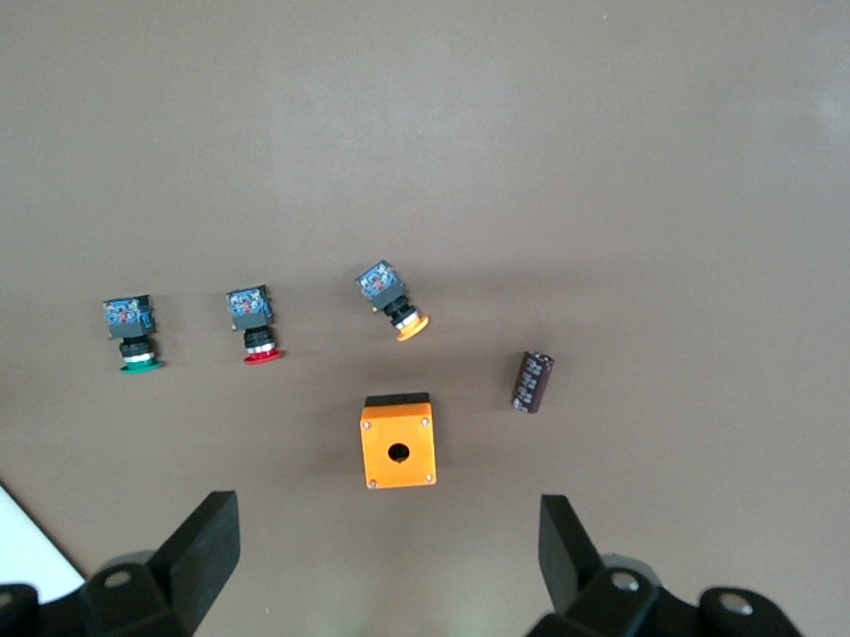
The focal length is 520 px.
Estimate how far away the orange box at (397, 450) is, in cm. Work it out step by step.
Real size ≈ 9.6 cm
Opposite edges: (394, 394), (400, 486)
Apparent size = √((400 - 394)² + (486 - 394)²) = 92 px
Depth = focal length × real size / apparent size = 520 × 9.6 / 92 = 54.3 cm
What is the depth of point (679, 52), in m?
0.49
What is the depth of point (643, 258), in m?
0.54
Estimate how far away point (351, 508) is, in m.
0.61
